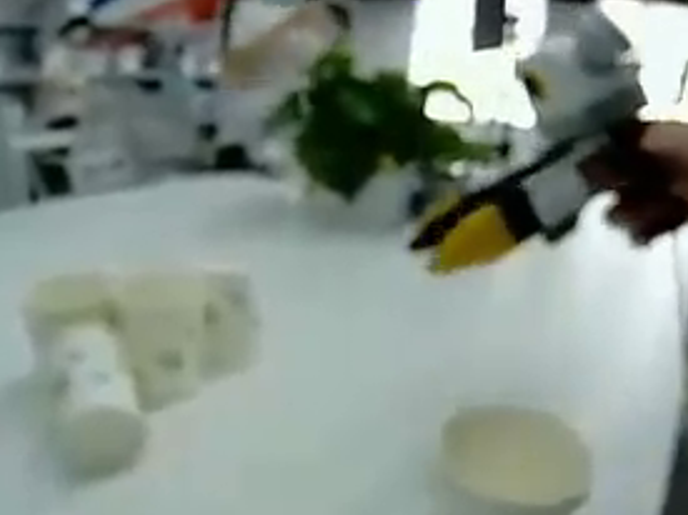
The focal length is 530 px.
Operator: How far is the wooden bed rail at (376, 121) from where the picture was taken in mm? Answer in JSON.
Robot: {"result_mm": null}
Operator: Which has more distance from the camera: pixel (168, 128) or the green potted plant at (369, 118)? Answer in JSON.
Robot: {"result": "pixel (168, 128)"}
